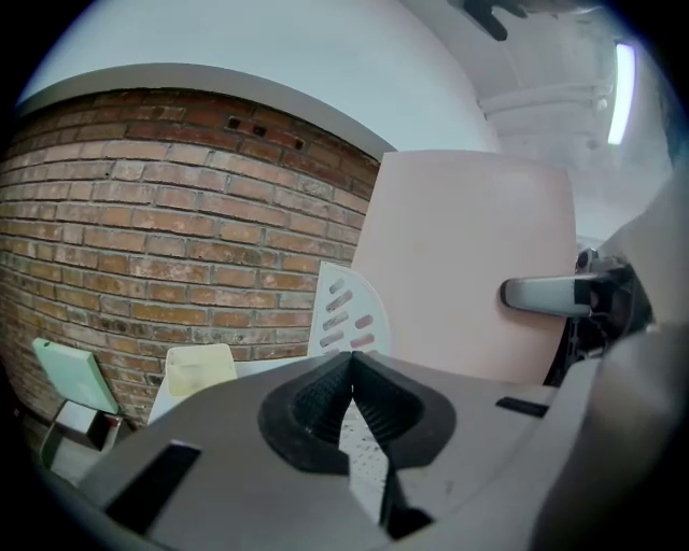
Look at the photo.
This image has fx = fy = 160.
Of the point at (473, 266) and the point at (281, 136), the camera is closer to the point at (473, 266).
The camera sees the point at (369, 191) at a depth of 55.1 cm.
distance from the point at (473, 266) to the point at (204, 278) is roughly 51.7 cm
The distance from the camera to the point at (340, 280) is 18.5 cm.
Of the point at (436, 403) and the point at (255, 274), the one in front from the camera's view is the point at (436, 403).
